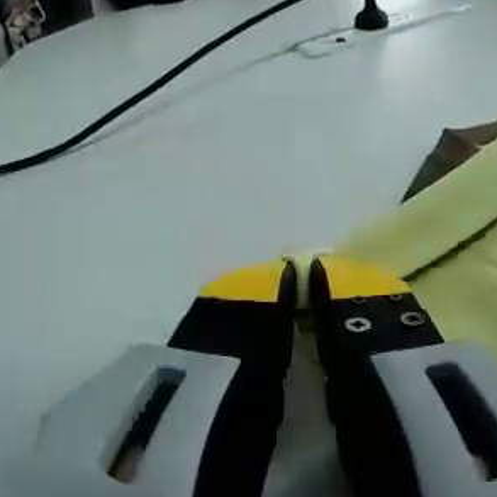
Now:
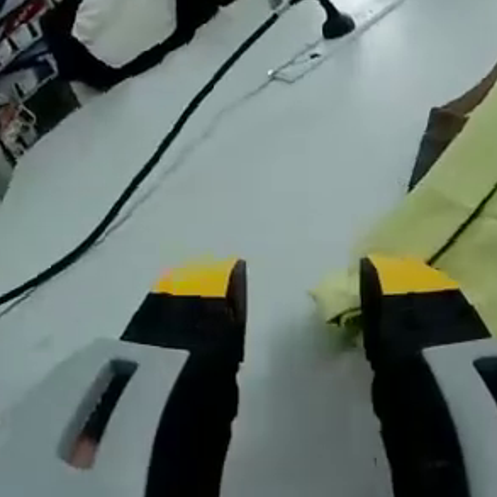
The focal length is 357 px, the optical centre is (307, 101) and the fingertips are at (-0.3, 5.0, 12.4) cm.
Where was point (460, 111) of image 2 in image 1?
[473, 140]
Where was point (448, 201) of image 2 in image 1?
[438, 224]
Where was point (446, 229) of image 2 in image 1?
[430, 252]
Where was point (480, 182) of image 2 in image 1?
[474, 217]
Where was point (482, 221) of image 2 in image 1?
[467, 256]
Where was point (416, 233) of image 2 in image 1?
[398, 245]
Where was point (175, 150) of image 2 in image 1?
[176, 87]
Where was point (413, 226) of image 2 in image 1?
[396, 237]
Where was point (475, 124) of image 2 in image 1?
[484, 159]
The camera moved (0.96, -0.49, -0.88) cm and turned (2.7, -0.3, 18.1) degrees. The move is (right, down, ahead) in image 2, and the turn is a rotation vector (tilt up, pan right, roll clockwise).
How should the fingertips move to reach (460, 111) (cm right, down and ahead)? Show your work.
Same point in image 1: (473, 140)
Lens distortion: too large to triangulate
Depth ≈ 19.8 cm
Right of the camera ≈ 9.1 cm
Down from the camera ≈ 0.6 cm
From the fingertips = (right, down, depth) - fingertips = (9.1, 0.6, 19.8) - (-0.3, 5.0, 12.4) = (9.4, -4.4, 7.4) cm
Would closing now pinch that exact spot? no
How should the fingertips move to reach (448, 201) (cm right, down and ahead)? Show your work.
Same point in image 1: (438, 224)
Lens distortion: too large to triangulate
Depth ≈ 14.4 cm
Right of the camera ≈ 6.2 cm
Down from the camera ≈ 4.4 cm
From the fingertips = (right, down, depth) - fingertips = (6.2, 4.4, 14.4) - (-0.3, 5.0, 12.4) = (6.5, -0.6, 2.0) cm
Would closing now pinch that exact spot? no
